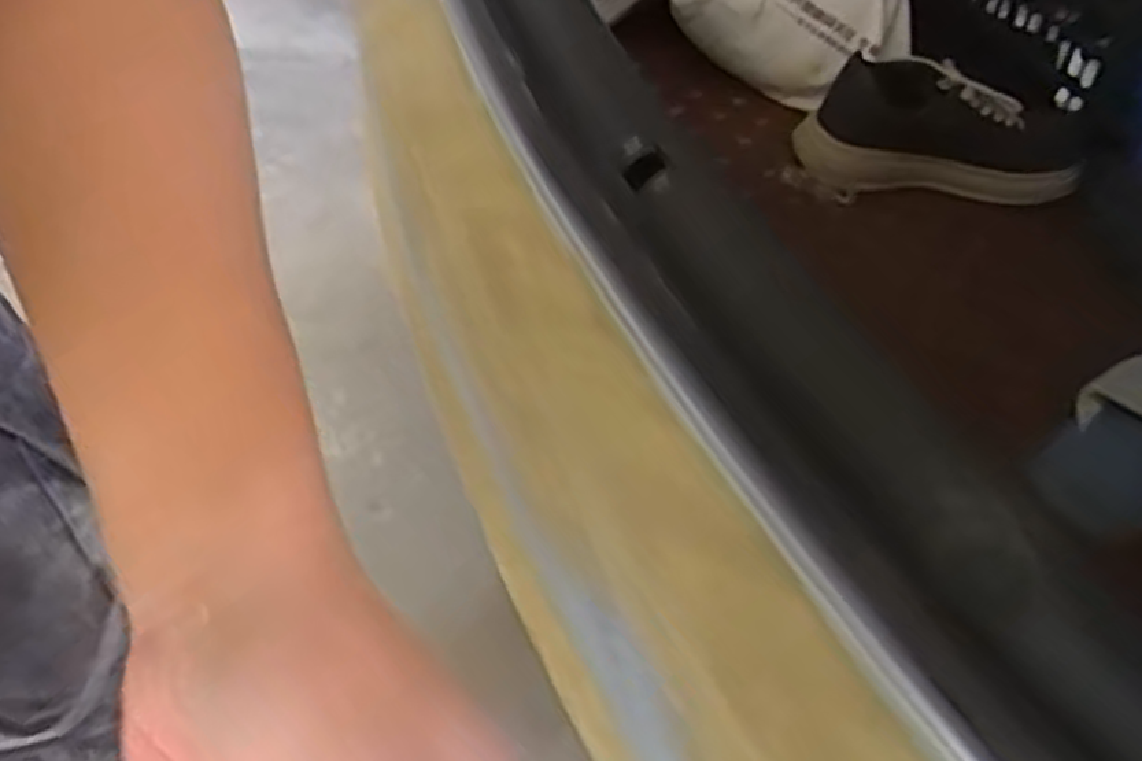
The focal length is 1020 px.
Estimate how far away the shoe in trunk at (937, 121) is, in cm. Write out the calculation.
Edges: (794, 129), (1081, 152)
Real size ≈ 28.3 cm
Size in the image = √((1081 - 794)² + (152 - 129)²) = 288 px
Distance = focal length × real size / size in the image = 1020 × 28.3 / 288 = 100.2 cm
